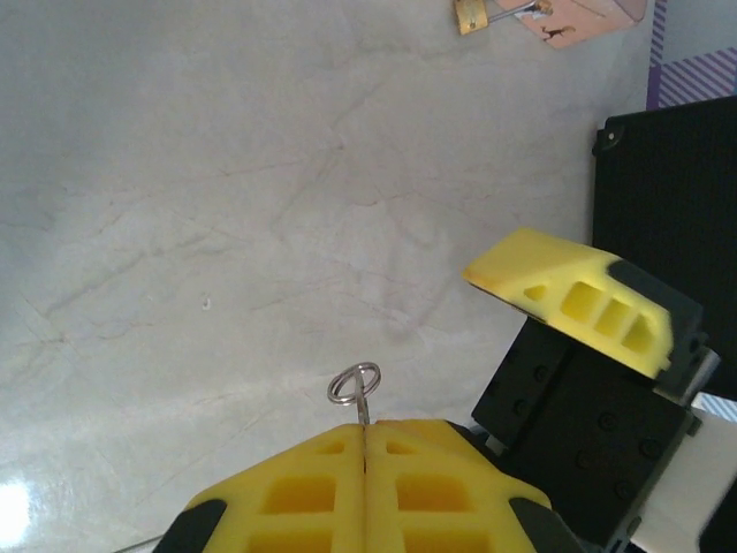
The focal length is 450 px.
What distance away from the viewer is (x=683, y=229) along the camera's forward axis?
18.24 inches

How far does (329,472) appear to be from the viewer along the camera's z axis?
7.0 centimetres

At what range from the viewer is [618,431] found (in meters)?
0.151

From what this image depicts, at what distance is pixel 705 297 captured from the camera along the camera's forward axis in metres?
0.455

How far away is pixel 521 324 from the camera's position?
51.1cm

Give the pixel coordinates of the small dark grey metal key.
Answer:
(363, 410)

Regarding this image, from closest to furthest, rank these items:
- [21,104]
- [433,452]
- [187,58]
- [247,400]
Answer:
[433,452], [21,104], [187,58], [247,400]

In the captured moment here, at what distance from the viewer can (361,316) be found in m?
0.392

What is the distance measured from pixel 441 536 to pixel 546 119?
20.57 inches

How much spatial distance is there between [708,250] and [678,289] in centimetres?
5.0

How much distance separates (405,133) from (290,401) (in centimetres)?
24.7

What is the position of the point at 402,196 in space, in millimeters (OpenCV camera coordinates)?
(36, -72, 400)

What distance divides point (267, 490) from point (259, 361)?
288 mm

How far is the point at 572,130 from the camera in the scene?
1.723 ft

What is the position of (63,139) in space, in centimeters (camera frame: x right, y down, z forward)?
(-17.5, -8.1, 26.2)

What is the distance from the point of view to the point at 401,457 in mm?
74

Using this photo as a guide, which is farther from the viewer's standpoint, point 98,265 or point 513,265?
point 98,265

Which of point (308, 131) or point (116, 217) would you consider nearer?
point (116, 217)
